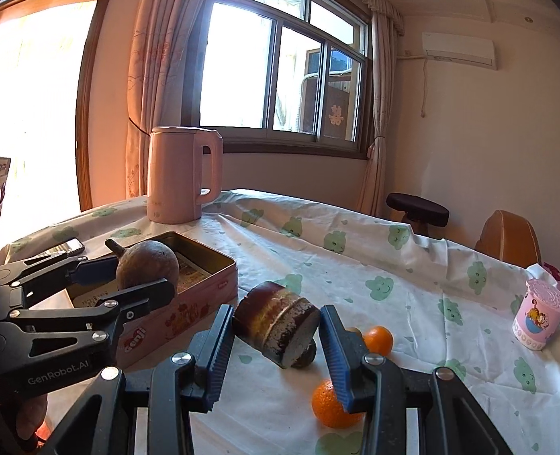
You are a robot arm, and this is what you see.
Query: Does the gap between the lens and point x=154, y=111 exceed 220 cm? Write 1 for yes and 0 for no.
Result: 0
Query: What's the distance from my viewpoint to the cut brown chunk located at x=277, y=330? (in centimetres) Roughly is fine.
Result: roughly 9 cm
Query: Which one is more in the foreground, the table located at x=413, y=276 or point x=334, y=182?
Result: the table located at x=413, y=276
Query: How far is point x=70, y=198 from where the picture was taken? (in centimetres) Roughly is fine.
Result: roughly 86 cm
